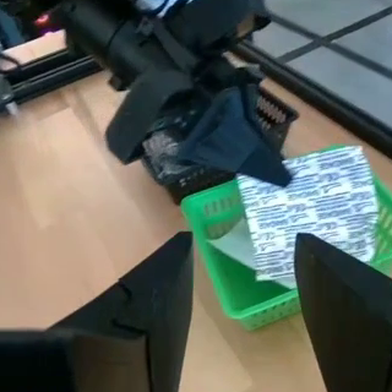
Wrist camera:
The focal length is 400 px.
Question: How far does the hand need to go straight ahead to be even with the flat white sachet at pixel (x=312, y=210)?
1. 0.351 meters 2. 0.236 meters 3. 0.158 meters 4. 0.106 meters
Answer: 3

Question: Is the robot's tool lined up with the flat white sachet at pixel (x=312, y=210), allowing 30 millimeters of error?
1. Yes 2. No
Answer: 2

